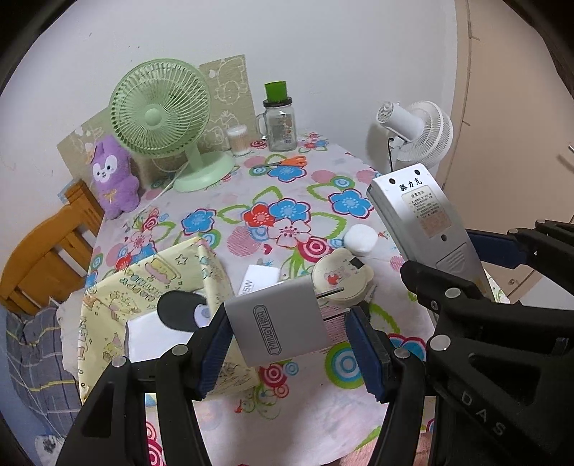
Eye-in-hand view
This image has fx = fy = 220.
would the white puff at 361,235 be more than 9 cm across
No.
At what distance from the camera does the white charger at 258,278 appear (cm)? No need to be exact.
Roughly 27 cm.
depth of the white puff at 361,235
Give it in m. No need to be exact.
Roughly 0.31 m.
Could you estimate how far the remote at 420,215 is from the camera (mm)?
Roughly 108 mm.
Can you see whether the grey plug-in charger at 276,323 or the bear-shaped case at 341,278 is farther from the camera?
The bear-shaped case.
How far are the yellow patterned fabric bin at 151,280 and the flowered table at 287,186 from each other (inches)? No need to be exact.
Roughly 12 in.
